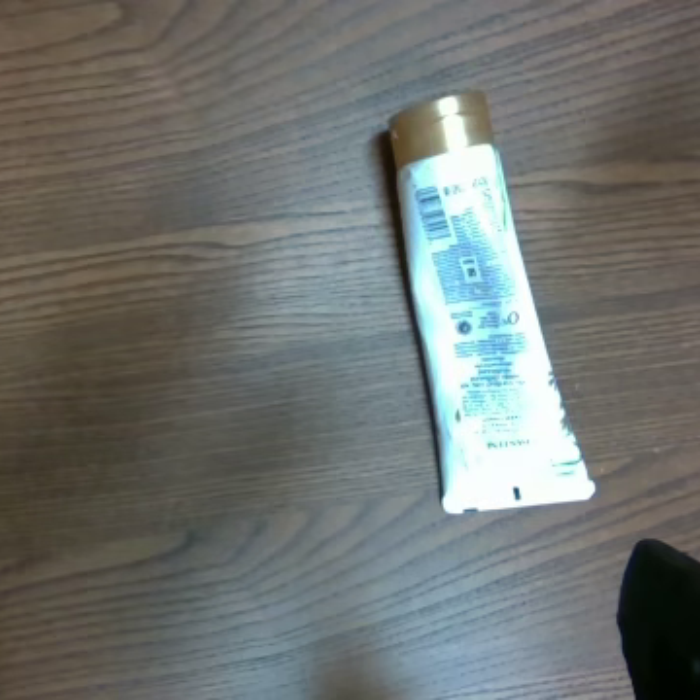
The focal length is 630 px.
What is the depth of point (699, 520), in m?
0.358
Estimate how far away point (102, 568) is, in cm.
35.1
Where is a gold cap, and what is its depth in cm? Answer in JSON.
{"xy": [440, 125], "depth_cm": 29.3}
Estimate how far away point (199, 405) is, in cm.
34.5
